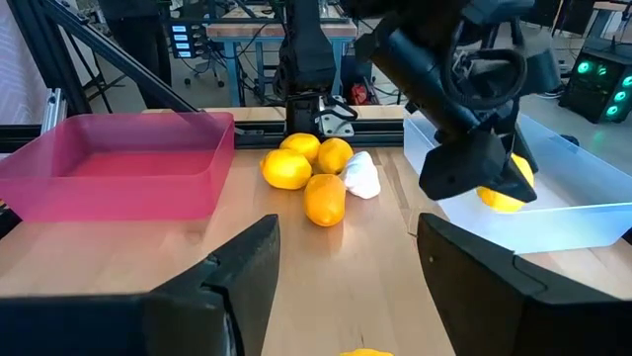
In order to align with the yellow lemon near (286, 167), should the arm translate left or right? left
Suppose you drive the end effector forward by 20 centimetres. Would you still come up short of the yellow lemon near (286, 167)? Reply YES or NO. YES
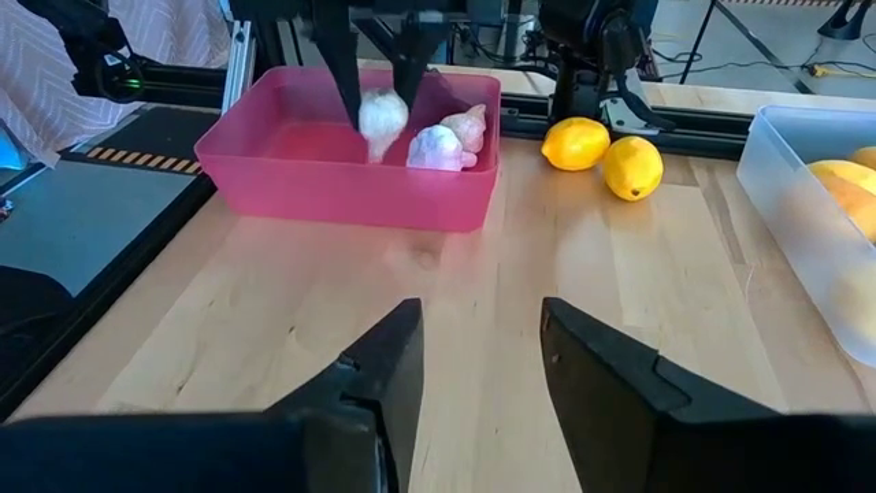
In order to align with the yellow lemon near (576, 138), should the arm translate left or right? right
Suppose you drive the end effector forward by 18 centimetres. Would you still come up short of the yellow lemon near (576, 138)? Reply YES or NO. YES
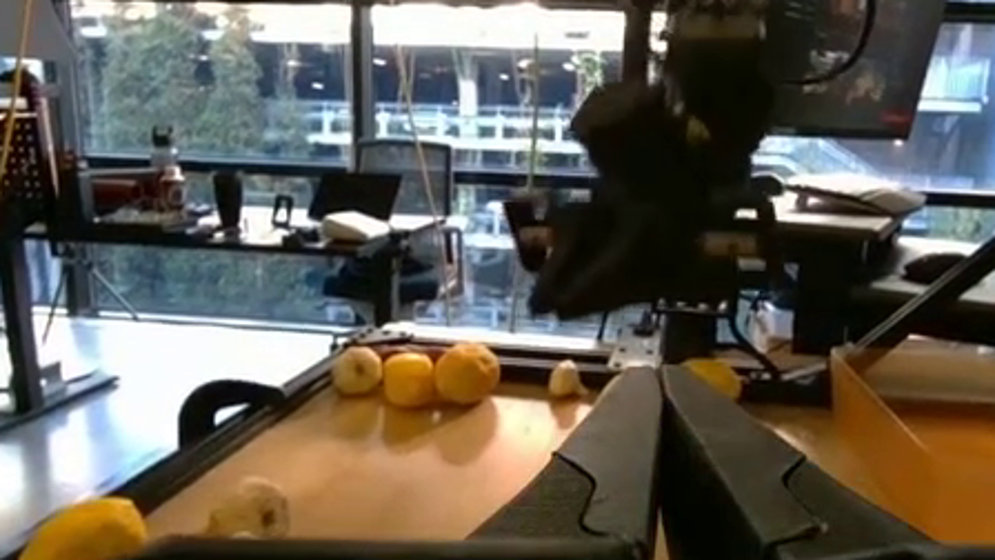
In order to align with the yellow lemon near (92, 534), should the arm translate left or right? left
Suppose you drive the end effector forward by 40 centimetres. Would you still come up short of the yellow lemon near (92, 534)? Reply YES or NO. NO
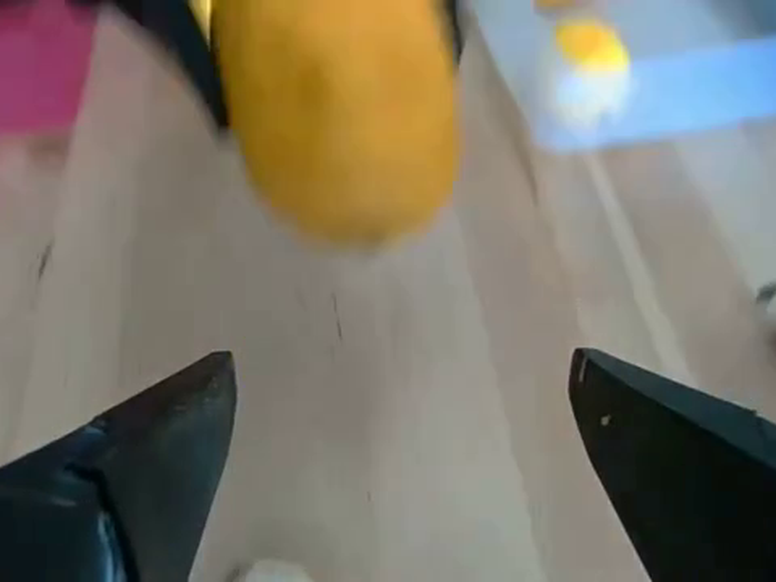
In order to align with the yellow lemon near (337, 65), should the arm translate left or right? left
